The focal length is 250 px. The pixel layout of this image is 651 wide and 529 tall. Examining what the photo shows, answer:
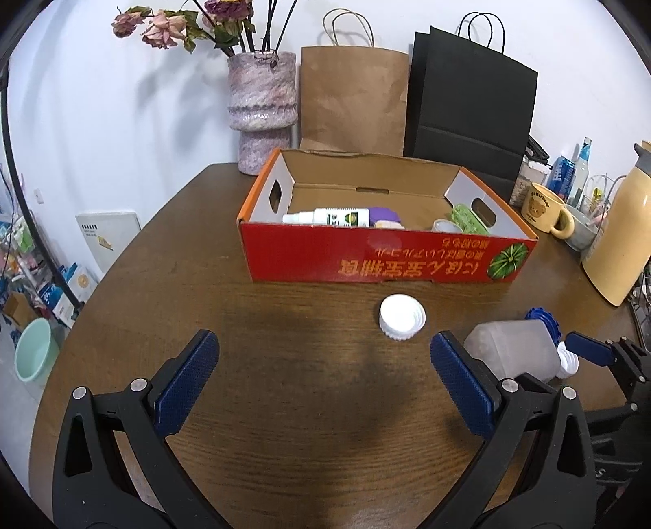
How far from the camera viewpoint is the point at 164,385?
6.1 centimetres

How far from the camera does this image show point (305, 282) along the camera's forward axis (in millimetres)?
246

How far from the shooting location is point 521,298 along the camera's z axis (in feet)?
0.776

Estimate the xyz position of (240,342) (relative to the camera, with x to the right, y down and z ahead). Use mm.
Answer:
(-69, 69, 190)

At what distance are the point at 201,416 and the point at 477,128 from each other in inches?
21.94

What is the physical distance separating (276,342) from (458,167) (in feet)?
1.336

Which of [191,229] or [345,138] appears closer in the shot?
[191,229]

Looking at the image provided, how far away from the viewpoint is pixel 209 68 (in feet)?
1.280

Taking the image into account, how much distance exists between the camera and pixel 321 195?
388mm

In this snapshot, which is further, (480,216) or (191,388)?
(480,216)

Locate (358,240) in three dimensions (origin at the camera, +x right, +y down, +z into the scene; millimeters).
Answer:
(29, -15, 208)

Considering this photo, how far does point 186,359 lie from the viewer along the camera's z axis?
0.077 meters

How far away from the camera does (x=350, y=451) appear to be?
0.128 meters

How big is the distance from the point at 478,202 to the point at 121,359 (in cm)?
49.1

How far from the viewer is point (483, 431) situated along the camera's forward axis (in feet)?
0.170

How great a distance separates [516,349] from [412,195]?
12.94 inches

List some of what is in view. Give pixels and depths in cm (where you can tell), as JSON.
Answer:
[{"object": "white bottle", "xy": [330, 217], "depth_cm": 26.3}, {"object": "red cardboard box", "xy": [366, 261], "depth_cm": 22.5}, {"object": "cream jug", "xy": [619, 240]}, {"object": "yellow bear mug", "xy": [545, 208]}, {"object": "white cap", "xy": [402, 316], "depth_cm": 19.9}, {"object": "black bag", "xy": [468, 102], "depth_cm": 32.8}]

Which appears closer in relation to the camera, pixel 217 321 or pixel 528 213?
pixel 217 321
